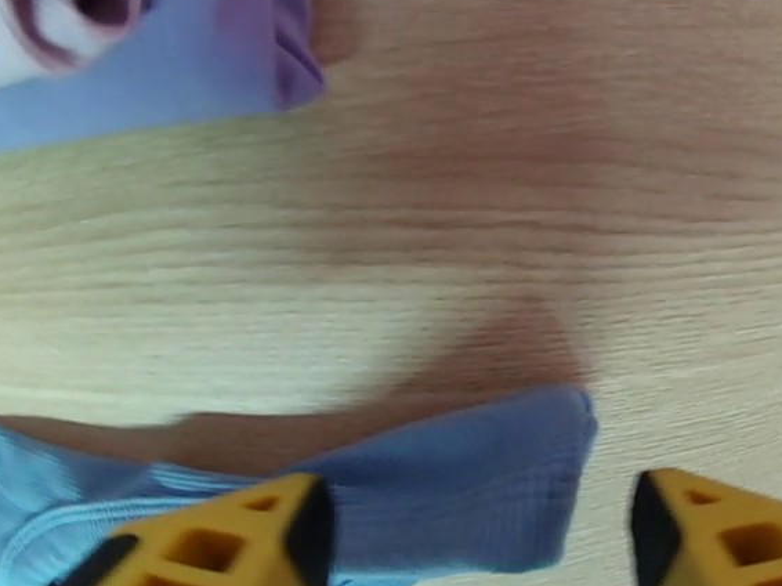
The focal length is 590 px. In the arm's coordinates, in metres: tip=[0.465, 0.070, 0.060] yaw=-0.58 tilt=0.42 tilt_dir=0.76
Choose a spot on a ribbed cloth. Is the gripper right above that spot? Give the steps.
Ribbed cloth: pixel (469, 491)
Where the gripper would land: (471, 429)
Error right in the picture ≈ -0.002 m
Error up in the picture ≈ -0.012 m
Picture right, in the arm's axes = (cos(yaw), sin(yaw)) = (cos(-0.58), sin(-0.58)) = (0.836, -0.548)
Picture up, in the arm's axes = (-sin(yaw), cos(yaw)) = (0.548, 0.836)
Move = error right × picture right + error up × picture up = -0.002 × (0.836, -0.548) + (-0.012) × (0.548, 0.836) = (-0.008, -0.009) m
Target = tip + move = (0.465, 0.070) + (-0.008, -0.009) = (0.457, 0.061) m
Length of the move = √((-0.008)² + (-0.009)²) = 0.012 m
Lined up (within 0.02 m)? 0.012 < 0.02, so yes
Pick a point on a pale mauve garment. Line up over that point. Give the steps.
Pale mauve garment: pixel (20, 6)
Where the gripper would land: (471, 429)
Error right in the picture ≈ -0.076 m
Error up in the picture ≈ 0.084 m
Picture right, in the arm's axes = (cos(yaw), sin(yaw)) = (cos(-0.58), sin(-0.58)) = (0.836, -0.548)
Picture up, in the arm's axes = (-sin(yaw), cos(yaw)) = (0.548, 0.836)
Move = error right × picture right + error up × picture up = -0.076 × (0.836, -0.548) + 0.084 × (0.548, 0.836) = (-0.018, 0.112) m
Target = tip + move = (0.465, 0.070) + (-0.018, 0.112) = (0.447, 0.182) m
Length of the move = √((-0.018)² + 0.112²) = 0.113 m
Lined up to begin with (within 0.02 m)? 0.113 ≥ 0.02, so no
